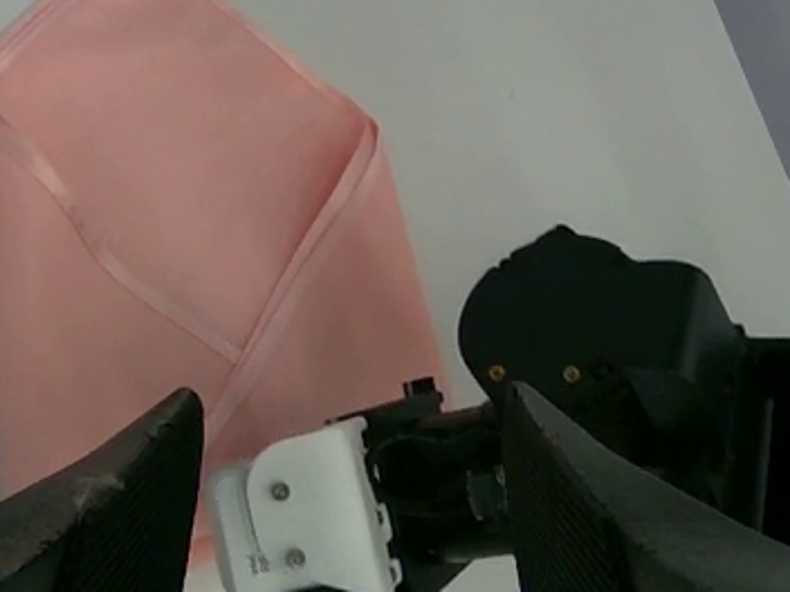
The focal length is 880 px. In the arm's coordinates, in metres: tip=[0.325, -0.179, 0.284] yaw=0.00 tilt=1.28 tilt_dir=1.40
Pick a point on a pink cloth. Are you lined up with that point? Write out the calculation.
Pink cloth: at (189, 211)
Where the gripper would land if lowered straight down: (33, 528)
Offset right in the picture ≈ 0.058 m
Offset up in the picture ≈ 0.160 m
Picture right, in the arm's axes = (cos(yaw), sin(yaw)) = (cos(0.00), sin(0.00)) = (1.000, 0.000)
Picture up, in the arm's axes = (-sin(yaw), cos(yaw)) = (0.000, 1.000)
Move = offset right * picture right + offset up * picture up = 0.058 * (1.000, 0.000) + 0.160 * (0.000, 1.000) = (0.058, 0.160) m
Target = tip + move = (0.325, -0.179) + (0.058, 0.160) = (0.383, -0.019) m
Length of the move = sqrt(0.058^2 + 0.160^2) = 0.170 m
Lined up (within 0.02 m)? 0.170 >= 0.02, so no
